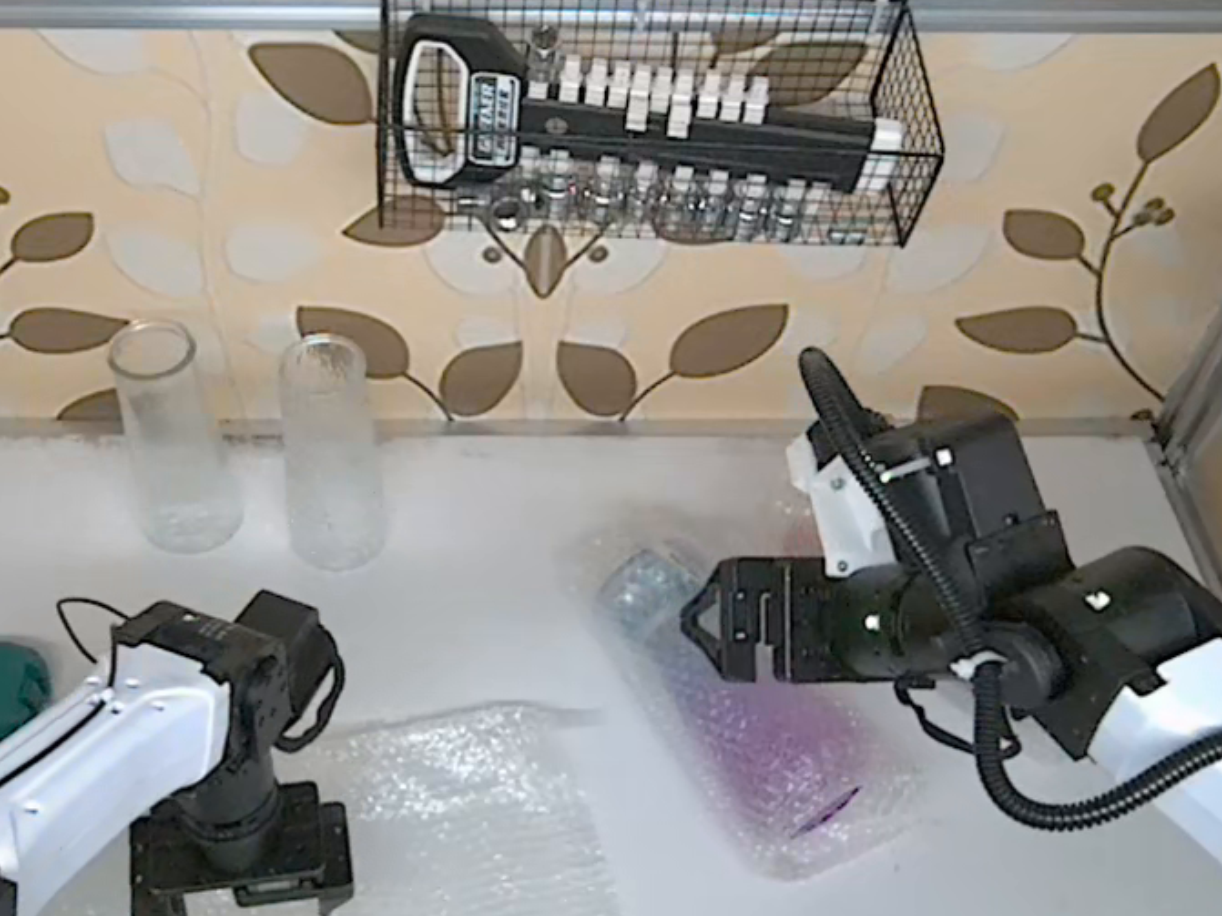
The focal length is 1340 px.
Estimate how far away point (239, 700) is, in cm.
64.8
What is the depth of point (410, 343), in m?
1.198
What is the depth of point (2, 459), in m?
1.222
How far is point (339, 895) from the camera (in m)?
0.798
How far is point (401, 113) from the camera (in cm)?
87.1
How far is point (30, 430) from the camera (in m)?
1.255
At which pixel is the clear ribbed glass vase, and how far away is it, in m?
(339, 496), 1.092 m
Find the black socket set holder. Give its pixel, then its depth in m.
(470, 99), 0.854 m
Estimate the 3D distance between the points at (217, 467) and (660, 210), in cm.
42.4
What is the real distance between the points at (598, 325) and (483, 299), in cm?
10.6
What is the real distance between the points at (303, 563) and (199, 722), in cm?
52.4
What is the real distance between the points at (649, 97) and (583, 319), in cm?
34.7
